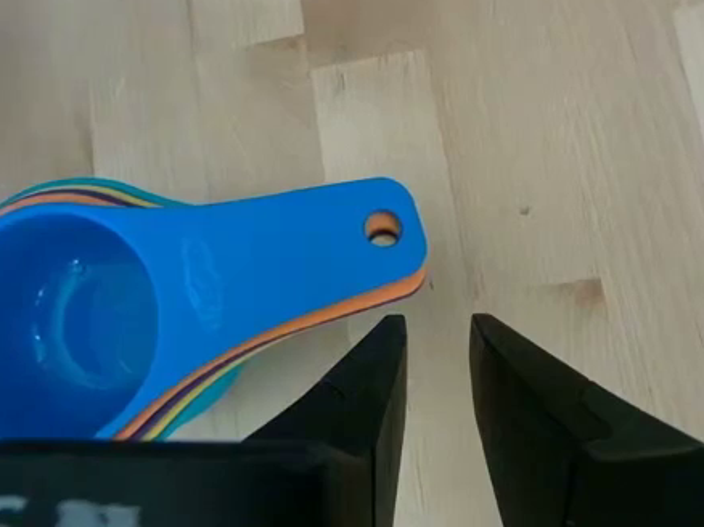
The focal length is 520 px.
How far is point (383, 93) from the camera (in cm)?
20.4
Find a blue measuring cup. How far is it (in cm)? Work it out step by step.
Location: (169, 270)
Edge pixels: (160, 205), (168, 426)
Apparent span = sqrt((168 - 160)^2 + (426 - 205)^2) = 221 px
True span: about 5.9 cm
Depth = focal length * true span / apparent span = 520 * 5.9 / 221 = 13.9 cm
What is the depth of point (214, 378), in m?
0.14
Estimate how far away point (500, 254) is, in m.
0.19
